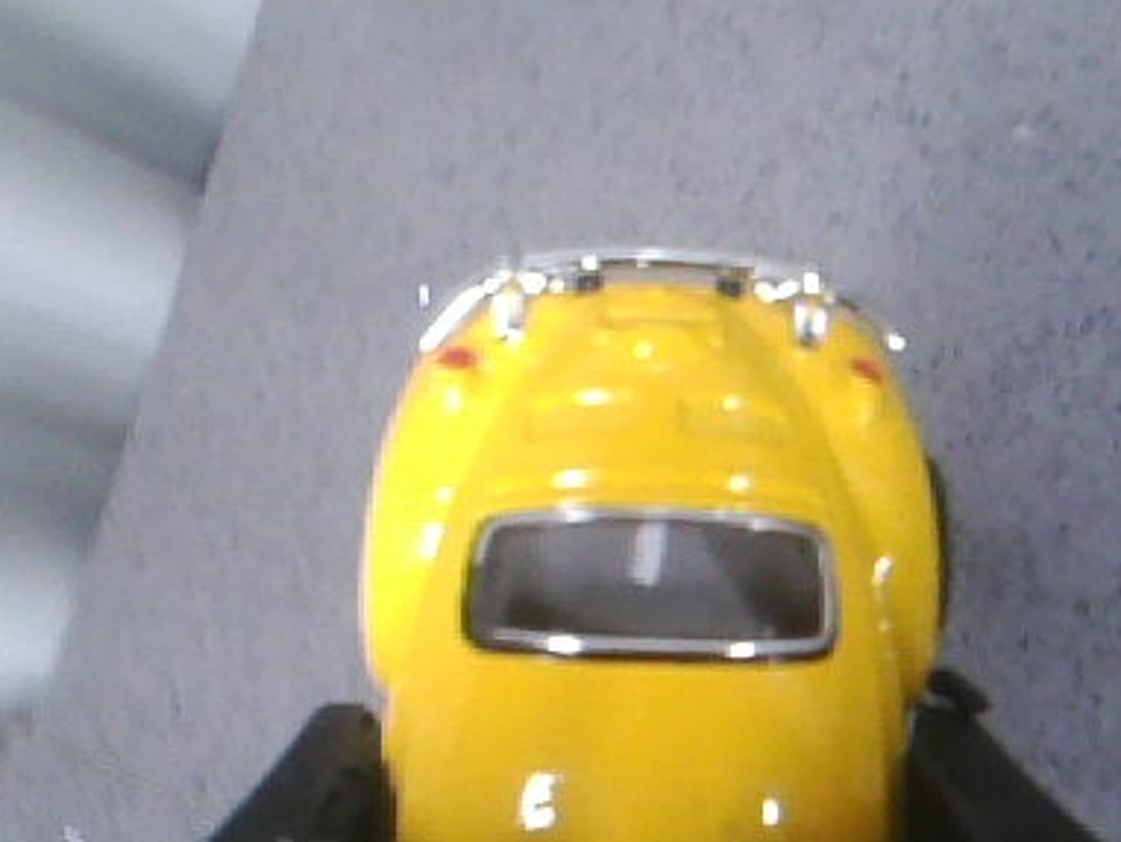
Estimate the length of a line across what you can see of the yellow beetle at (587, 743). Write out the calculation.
Real span ≈ 3.7 cm
Edge pixels: (385, 743), (902, 743)
Apparent span = 902 - 385 = 517 px
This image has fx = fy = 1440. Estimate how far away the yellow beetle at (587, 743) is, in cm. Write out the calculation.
Distance = focal length · real span / apparent span = 1440 · 3.7 / 517 = 10.3 cm
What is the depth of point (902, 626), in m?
0.111
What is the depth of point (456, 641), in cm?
9.9
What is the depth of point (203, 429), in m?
0.439
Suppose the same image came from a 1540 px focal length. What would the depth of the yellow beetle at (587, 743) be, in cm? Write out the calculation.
Distance = focal length · real span / apparent span = 1540 · 3.7 / 517 = 11.0 cm
